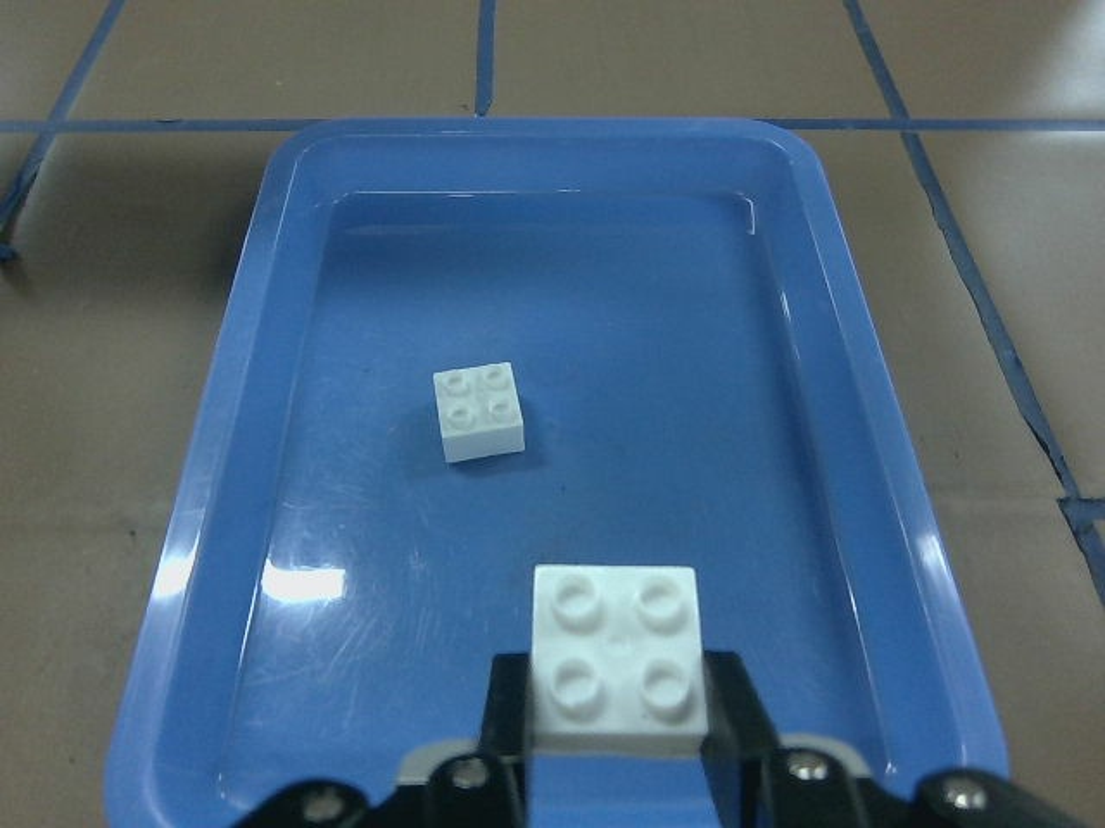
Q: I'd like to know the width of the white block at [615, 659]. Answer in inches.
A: 1.2
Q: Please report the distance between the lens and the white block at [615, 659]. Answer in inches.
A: 5.8
